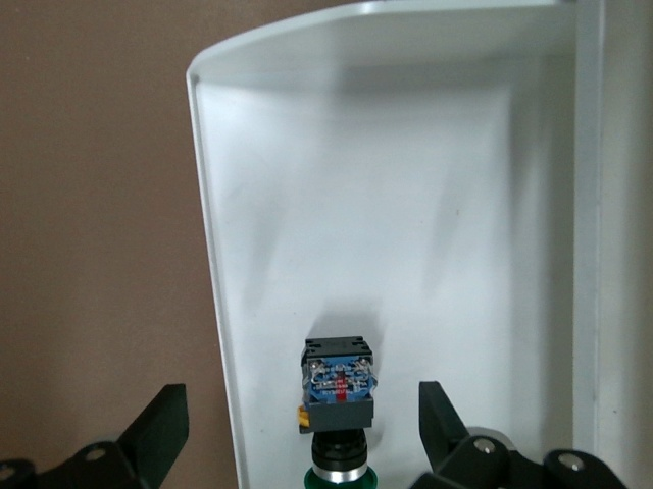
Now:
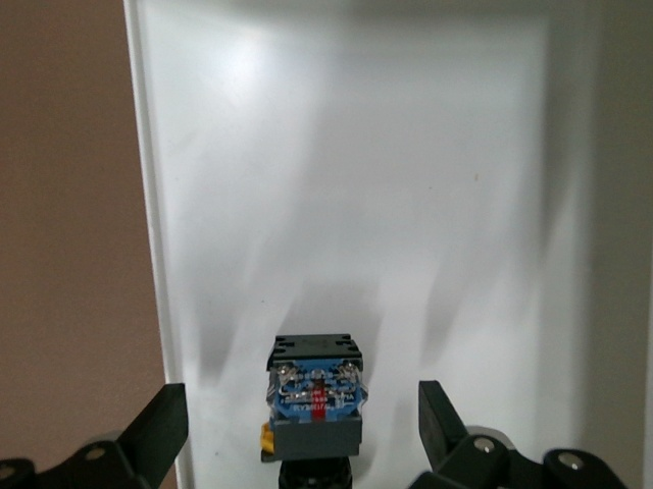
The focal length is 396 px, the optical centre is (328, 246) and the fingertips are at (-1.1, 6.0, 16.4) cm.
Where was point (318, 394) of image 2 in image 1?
[340, 382]
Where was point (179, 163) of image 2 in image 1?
[229, 211]
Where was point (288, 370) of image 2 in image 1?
[318, 365]
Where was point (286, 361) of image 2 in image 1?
[316, 358]
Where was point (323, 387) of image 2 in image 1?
[344, 377]
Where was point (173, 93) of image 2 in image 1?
[225, 158]
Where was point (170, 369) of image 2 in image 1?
[227, 366]
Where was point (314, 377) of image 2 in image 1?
[337, 370]
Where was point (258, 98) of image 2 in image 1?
[289, 160]
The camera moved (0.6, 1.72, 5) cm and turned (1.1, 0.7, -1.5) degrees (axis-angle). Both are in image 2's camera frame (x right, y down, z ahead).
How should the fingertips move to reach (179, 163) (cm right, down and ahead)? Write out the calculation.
Same point in image 1: (229, 211)
Lens distortion: small
With the camera's turn undone = (229, 211) rotated by (-1.1, -0.7, 1.5) degrees = (225, 216)
Shift in y = 216 − 163 = 53 px
Pixels from centre = 216 − 246 = -30 px
Depth = (focal length × move down − pixels from centre × move ahead) ÷ shift = (396 × 1.72 − (-30) × 5) ÷ 53 = (681.12 − (-150)) ÷ 53 = 831.12 ÷ 53 = 15.7 cm
Right of the camera = (x − centre x) × depth ÷ focal length = (179 − 328) × 15.7 ÷ 396 = -5.9 cm
Down from the camera = (y − centre y) × depth ÷ focal length = (163 − 246) × 15.7 ÷ 396 = -3.3 cm
Offset = (right, down, depth) − fingertips = (-5.9, -3.3, 15.7) − (-1.1, 6.0, 16.4) = (-4.8, -9.3, -0.7) cm
Between the fingers? no
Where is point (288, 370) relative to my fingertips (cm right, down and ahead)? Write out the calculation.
Same point in image 1: (318, 365)
Lens distortion: small
With the camera's turn undone = (318, 365) rotated by (-1.1, -0.7, 1.5) degrees = (310, 373)
Shift in x = 310 − 288 = 22 px
Pixels from centre = 310 − 328 = -18 px
Depth = (focal length × move right − pixels from centre × move ahead) ÷ shift = (396 × 0.6 − (-18) × 5) ÷ 22 = (237.6 − (-90)) ÷ 22 = 327.6 ÷ 22 = 14.9 cm
Right of the camera = (x − centre x) × depth ÷ focal length = (288 − 328) × 14.9 ÷ 396 = -1.5 cm
Down from the camera = (y − centre y) × depth ÷ focal length = (370 − 246) × 14.9 ÷ 396 = 4.7 cm
Offset = (right, down, depth) − fingertips = (-1.5, 4.7, 14.9) − (-1.1, 6.0, 16.4) = (-0.4, -1.3, -1.5) cm
Between the fingers? maybe
